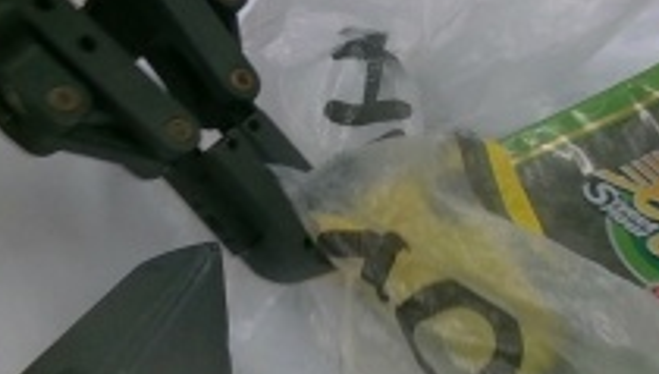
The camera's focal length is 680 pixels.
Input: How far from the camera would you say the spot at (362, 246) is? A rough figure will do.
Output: 6 in
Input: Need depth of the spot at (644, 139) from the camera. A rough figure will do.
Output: 8 in
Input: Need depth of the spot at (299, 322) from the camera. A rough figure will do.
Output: 8 in
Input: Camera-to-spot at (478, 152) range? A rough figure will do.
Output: 6 in
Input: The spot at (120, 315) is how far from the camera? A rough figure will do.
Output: 3 in
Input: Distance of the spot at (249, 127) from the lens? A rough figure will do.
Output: 6 in
